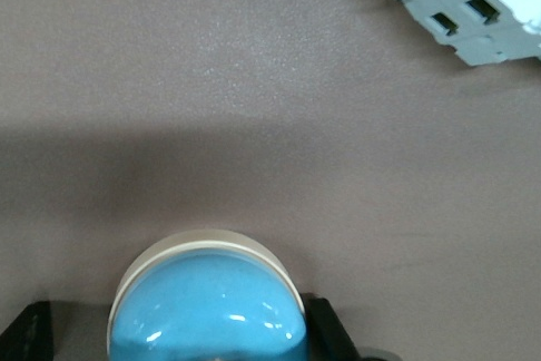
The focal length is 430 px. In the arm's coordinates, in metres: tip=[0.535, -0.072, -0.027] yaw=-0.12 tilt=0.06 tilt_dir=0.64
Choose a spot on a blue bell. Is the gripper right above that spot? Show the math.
Blue bell: at (207, 329)
Spot straight below the gripper: (178, 308)
Gap right in the picture ≈ 0.009 m
Gap up in the picture ≈ 0.017 m, after correcting for the viewing angle (in raw pixels, the point is below the landing spot)
Picture right, in the arm's axes = (cos(yaw), sin(yaw)) = (cos(-0.12), sin(-0.12)) = (0.993, -0.120)
Picture up, in the arm's axes = (-sin(yaw), cos(yaw)) = (0.120, 0.993)
Move = gap right × picture right + gap up × picture up = 0.009 × (0.993, -0.120) + 0.017 × (0.120, 0.993) = (0.011, 0.016) m
Target = tip + move = (0.535, -0.072) + (0.011, 0.016) = (0.546, -0.056) m
Distance to move = √(0.011² + 0.016²) = 0.019 m
Lined up (within 0.02 m)? 0.019 < 0.02, so yes
